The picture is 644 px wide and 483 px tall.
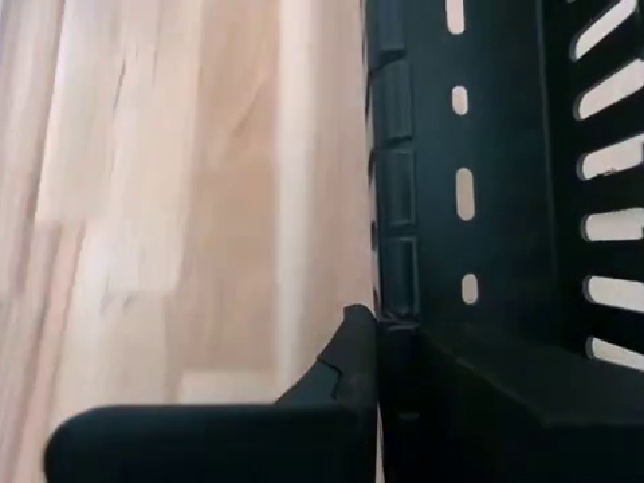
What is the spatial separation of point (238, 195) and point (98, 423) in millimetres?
177

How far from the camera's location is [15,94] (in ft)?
0.82

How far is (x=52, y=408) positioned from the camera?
202 millimetres

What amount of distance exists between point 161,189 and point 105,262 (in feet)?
0.15

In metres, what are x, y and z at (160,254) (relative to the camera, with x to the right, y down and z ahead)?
(-0.077, 0.006, 0.209)

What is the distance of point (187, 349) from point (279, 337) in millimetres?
43

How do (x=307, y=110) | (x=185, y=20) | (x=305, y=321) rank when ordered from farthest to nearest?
(x=185, y=20) > (x=307, y=110) > (x=305, y=321)

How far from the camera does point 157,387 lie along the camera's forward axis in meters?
0.19

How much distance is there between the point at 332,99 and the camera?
0.21 m

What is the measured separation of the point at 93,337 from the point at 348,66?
0.584 ft

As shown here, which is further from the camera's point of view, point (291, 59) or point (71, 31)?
point (71, 31)

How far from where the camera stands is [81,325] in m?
0.21

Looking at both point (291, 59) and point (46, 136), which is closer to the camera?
point (291, 59)

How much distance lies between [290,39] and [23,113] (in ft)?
0.52

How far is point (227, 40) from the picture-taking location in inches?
9.05

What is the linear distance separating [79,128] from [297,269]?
0.481 ft

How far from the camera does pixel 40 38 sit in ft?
0.84

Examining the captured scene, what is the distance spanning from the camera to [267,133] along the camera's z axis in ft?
0.70

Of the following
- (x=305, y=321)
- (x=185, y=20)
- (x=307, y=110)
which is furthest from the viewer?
(x=185, y=20)

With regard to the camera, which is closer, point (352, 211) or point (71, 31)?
point (352, 211)

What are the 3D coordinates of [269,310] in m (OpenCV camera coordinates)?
(-0.023, 0.030, 0.192)

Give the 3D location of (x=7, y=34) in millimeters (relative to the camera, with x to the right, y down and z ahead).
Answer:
(-188, -124, 264)

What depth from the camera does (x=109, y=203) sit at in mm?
222
